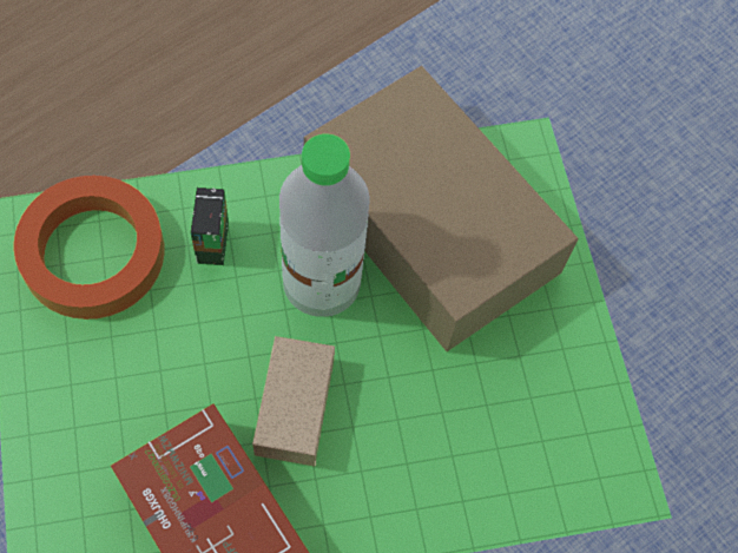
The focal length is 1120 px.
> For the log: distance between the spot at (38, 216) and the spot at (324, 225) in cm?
~25.9 cm
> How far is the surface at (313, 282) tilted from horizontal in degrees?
~90°
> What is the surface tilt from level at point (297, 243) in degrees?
~90°
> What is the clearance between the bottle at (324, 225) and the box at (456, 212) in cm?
~1.2 cm
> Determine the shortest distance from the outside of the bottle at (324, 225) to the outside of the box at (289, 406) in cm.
~3.3 cm
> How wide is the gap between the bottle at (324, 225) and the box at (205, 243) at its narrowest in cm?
~4.7 cm
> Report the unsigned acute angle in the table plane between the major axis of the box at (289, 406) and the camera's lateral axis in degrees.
~81°
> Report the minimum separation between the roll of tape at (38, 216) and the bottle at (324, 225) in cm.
~9.5 cm
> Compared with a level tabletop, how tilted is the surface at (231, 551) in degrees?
~0°
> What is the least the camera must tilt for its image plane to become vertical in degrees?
~65°
